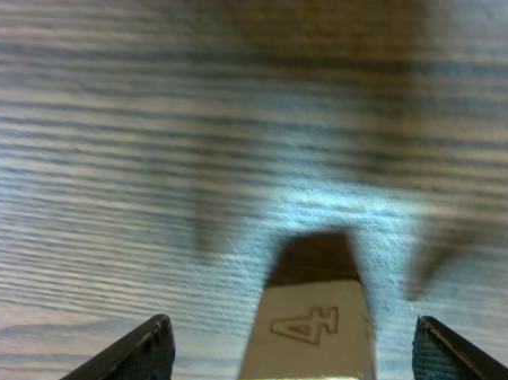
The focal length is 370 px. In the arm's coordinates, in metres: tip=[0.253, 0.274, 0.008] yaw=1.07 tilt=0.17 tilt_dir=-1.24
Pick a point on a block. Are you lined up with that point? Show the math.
Block: pixel (308, 364)
Spot straight below the gripper: (290, 335)
Gap right in the picture: about 0.006 m
Gap up in the picture: about 0.004 m
Picture right, in the arm's axes = (cos(yaw), sin(yaw)) = (cos(1.07), sin(1.07)) = (0.480, 0.877)
Picture up, in the arm's axes = (-sin(yaw), cos(yaw)) = (-0.877, 0.480)
Move = gap right * picture right + gap up * picture up = 0.006 * (0.480, 0.877) + 0.004 * (-0.877, 0.480) = (-0.001, 0.007) m
New position = tip + move = (0.253, 0.274) + (-0.001, 0.007) = (0.252, 0.281) m
Distance to move = sqrt((-0.001)^2 + 0.007^2) = 0.007 m
Lined up (within 0.02 m)? 0.007 < 0.02, so yes
